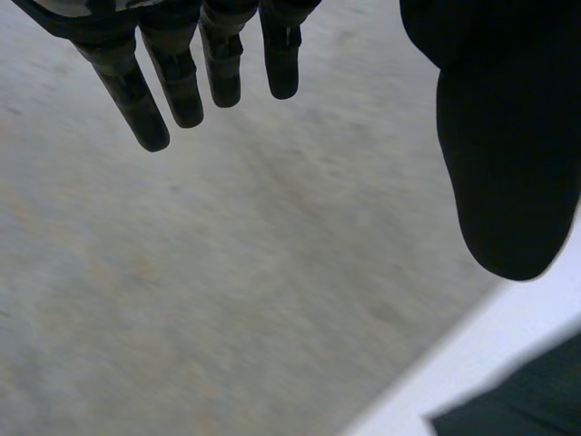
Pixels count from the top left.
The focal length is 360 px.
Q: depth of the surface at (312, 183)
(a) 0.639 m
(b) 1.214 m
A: a
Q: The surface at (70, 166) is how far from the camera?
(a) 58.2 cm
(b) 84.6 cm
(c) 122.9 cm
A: a
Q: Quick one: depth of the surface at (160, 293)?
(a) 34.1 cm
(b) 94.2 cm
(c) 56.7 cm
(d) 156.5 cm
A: c
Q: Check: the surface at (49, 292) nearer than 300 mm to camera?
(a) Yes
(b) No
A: b
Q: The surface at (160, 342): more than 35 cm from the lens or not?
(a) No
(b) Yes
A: b
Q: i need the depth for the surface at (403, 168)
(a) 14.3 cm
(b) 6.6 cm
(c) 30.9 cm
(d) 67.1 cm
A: d
